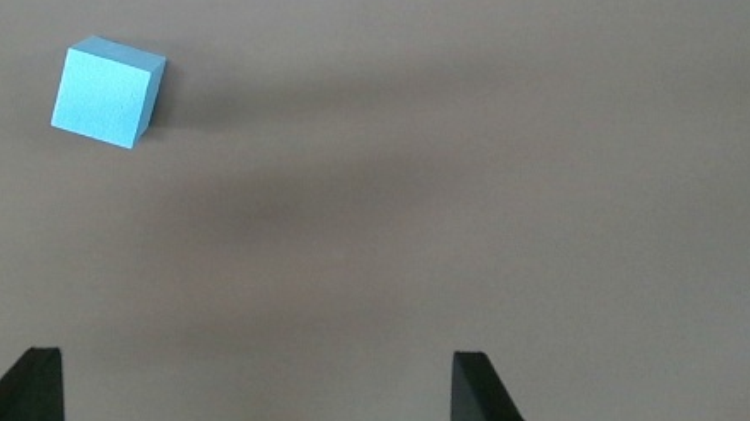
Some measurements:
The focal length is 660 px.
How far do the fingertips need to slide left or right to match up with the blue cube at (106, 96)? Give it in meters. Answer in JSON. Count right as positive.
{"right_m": -0.131}
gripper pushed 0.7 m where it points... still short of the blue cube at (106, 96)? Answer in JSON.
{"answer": false}
